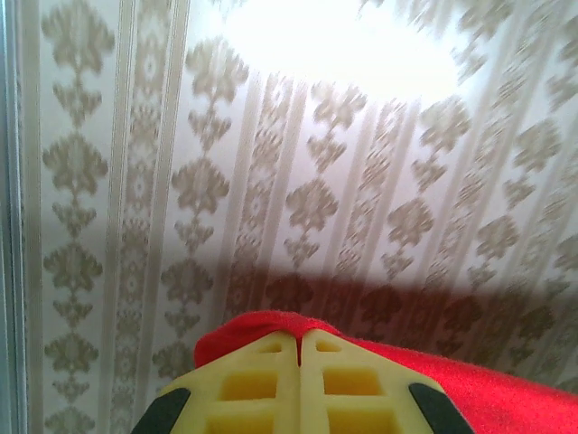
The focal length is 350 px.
Which one is farther, camera-wise: the spot at column 495, row 106 or the spot at column 63, row 112? Reply in plain English.
Answer: Of the spot at column 495, row 106 and the spot at column 63, row 112, the one with the larger depth is the spot at column 495, row 106.
Camera distance of the patterned wall at column 316, row 208? A rough figure will do. Reply in plain English.
Answer: The patterned wall at column 316, row 208 sits 0.46 metres from the camera.
Distance of the patterned wall at column 316, row 208 relative to the spot at column 181, row 286? A rough figure will do. Reply in plain English.
Answer: From the spot at column 181, row 286 to the patterned wall at column 316, row 208 it is 0.21 metres.
What's the depth of the spot at column 283, row 306 in this frame? A rough figure will do. Reply in plain English.
Answer: In this image, the depth of the spot at column 283, row 306 is roughly 0.50 metres.
how far is it the spot at column 321, row 311 to the spot at column 495, row 106
A rough figure will do. Reply in plain English.
Answer: The 3D distance between the spot at column 321, row 311 and the spot at column 495, row 106 comes to 0.36 metres.
I want to know how far the spot at column 93, row 328 is from the spot at column 281, row 135. A rough figure will do. Reply in plain English.
Answer: Straight-line distance, the spot at column 93, row 328 to the spot at column 281, row 135: 0.36 metres.
